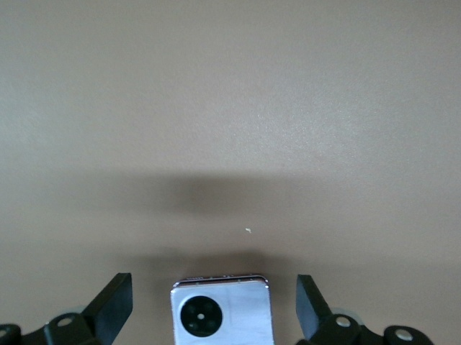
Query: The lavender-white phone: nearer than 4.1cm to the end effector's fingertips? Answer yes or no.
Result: No
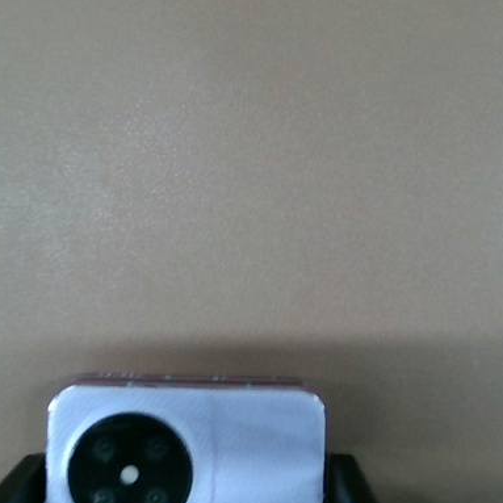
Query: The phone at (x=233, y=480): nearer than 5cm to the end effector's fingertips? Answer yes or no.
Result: Yes
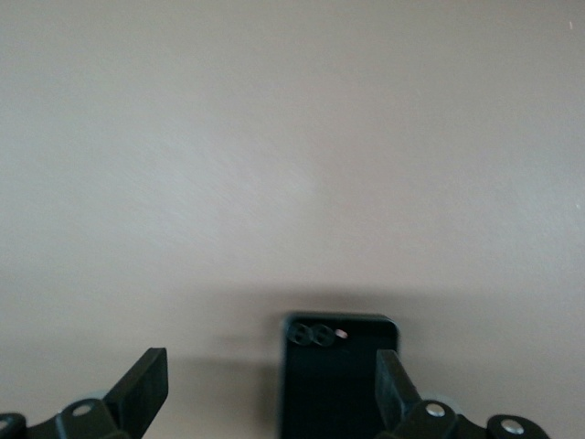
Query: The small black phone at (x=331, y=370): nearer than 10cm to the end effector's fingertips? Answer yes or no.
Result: Yes
